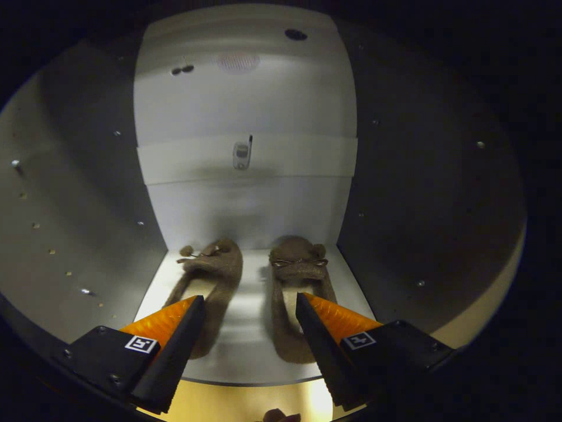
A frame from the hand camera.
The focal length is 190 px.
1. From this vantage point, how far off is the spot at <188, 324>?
0.087 m.
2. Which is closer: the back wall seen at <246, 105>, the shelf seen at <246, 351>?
The shelf.
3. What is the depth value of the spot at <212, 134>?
0.235 m.
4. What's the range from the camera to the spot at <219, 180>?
0.271 m.
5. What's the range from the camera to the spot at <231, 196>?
0.288 m.
